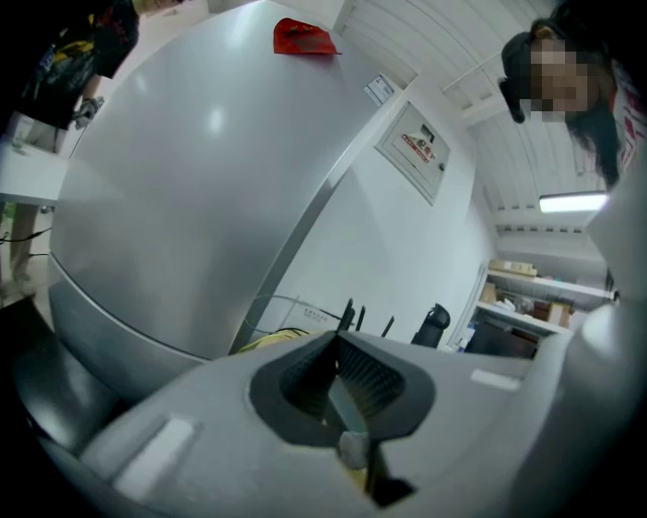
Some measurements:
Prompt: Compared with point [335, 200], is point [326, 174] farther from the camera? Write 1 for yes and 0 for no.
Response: 0

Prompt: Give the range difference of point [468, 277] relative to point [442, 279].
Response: 367mm

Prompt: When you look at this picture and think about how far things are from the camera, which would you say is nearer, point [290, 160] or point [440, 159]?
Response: point [290, 160]

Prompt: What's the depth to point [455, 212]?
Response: 759mm

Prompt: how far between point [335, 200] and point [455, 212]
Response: 790mm

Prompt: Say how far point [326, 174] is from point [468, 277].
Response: 1673mm

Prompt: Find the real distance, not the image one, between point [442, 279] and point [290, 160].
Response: 984mm

